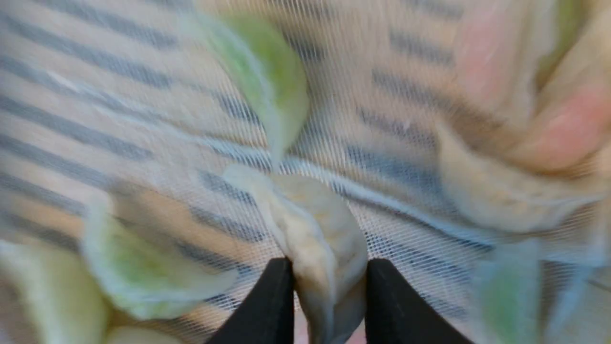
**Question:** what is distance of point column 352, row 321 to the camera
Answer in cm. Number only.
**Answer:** 11.1

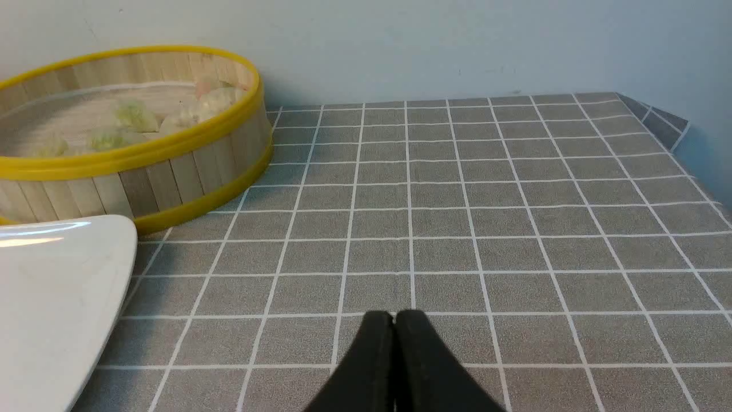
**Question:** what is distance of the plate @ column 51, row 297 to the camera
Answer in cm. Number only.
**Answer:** 33.8

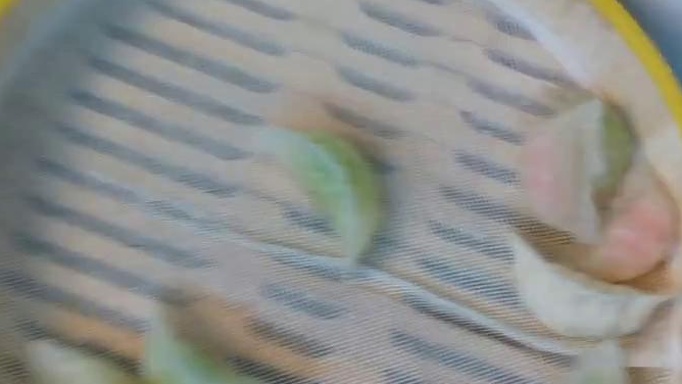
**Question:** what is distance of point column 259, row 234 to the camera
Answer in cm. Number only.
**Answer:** 32.7

